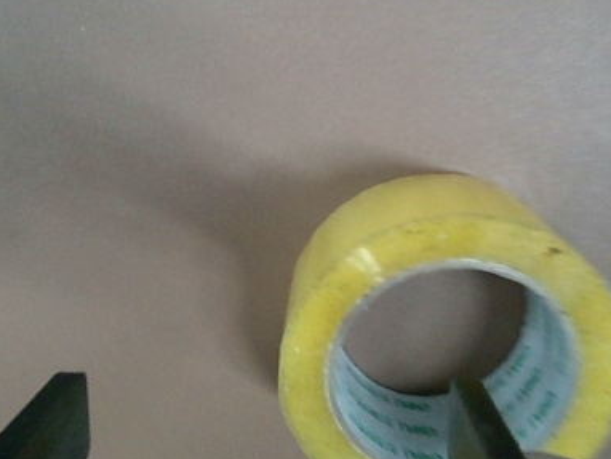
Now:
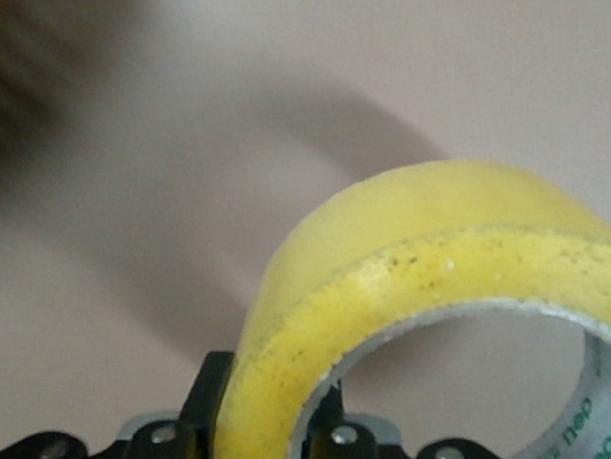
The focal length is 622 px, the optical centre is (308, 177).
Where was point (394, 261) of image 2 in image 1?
moved
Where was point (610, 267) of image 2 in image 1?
moved
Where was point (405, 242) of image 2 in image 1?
moved
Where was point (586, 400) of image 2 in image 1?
moved
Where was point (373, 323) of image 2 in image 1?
moved
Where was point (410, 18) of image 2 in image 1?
out of view
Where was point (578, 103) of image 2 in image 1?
out of view
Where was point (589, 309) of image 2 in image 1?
moved
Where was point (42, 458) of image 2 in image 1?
on the gripper
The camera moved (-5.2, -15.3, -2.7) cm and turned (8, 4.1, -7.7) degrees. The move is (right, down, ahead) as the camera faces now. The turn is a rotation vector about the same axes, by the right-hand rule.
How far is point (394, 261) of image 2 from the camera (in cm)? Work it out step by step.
Match in image 1: it moved, so can't triangulate
Depth by eye ≈ 10.5 cm
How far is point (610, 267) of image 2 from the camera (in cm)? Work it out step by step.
Match in image 1: it moved, so can't triangulate
Depth by eye ≈ 10.2 cm
